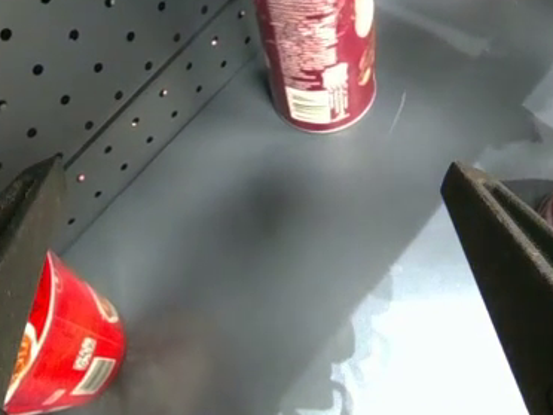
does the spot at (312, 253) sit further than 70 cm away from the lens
nope

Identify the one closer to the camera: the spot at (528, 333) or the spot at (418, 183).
The spot at (528, 333) is nearer the lens.

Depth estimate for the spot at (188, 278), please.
28.9 cm or so.

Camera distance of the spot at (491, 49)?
Roughly 32.1 cm.

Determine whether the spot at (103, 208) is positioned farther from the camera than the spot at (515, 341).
yep

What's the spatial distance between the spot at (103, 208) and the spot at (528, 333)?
I get 27.5 cm.

